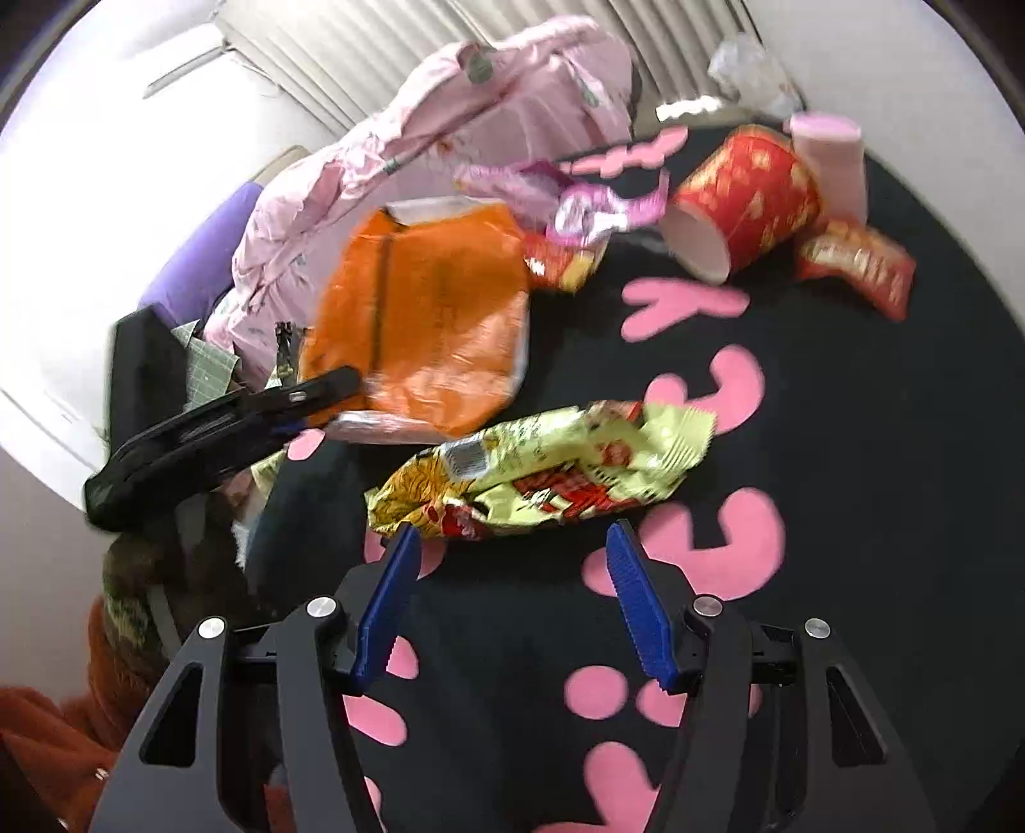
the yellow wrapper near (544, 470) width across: 4.3 cm
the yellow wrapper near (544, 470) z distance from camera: 15.3 cm
